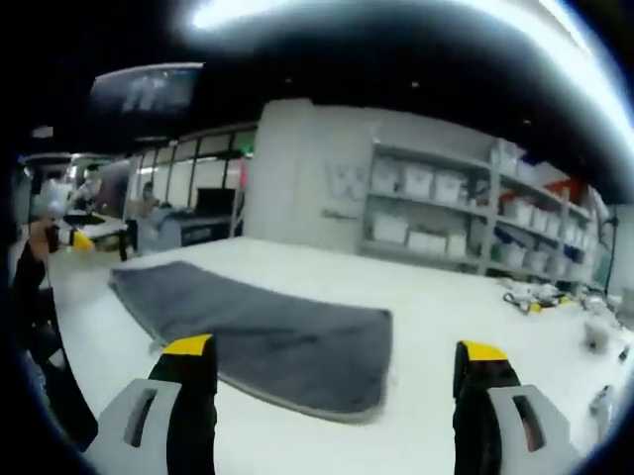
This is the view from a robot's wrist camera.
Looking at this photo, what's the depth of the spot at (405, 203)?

294.7 centimeters.

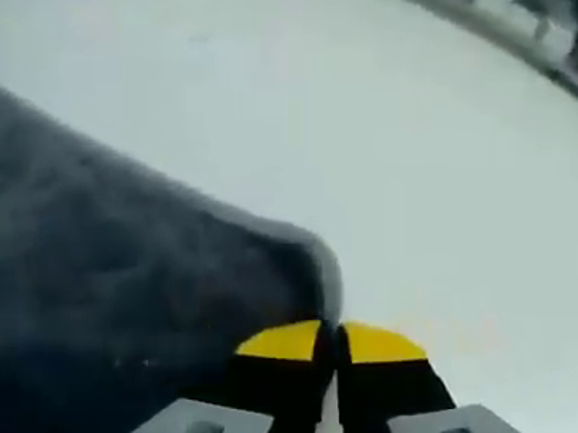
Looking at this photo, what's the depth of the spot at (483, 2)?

165.1 centimeters.

